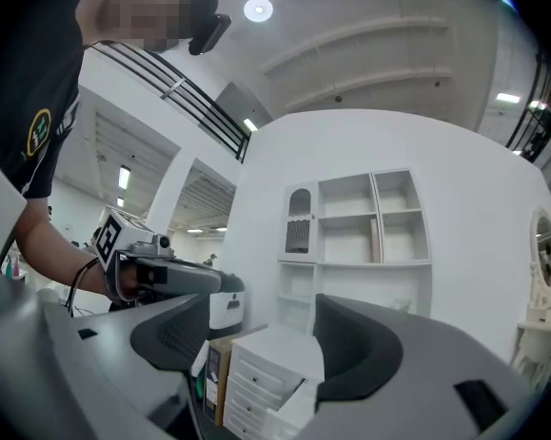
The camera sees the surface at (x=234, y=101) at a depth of 3.49 m.
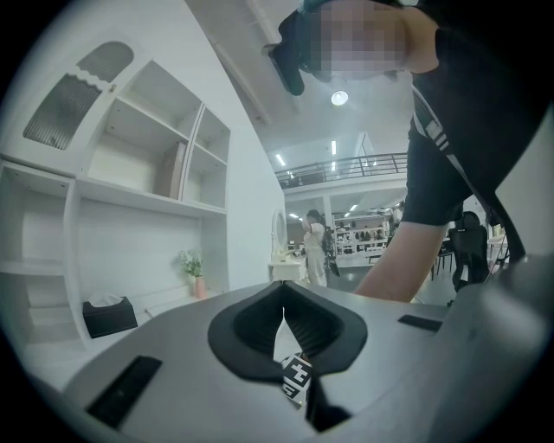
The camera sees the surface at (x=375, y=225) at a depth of 4.20 m.
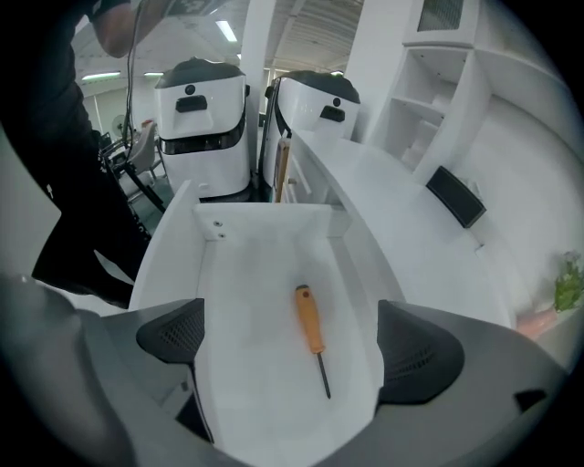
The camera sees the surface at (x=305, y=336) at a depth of 0.18 m.
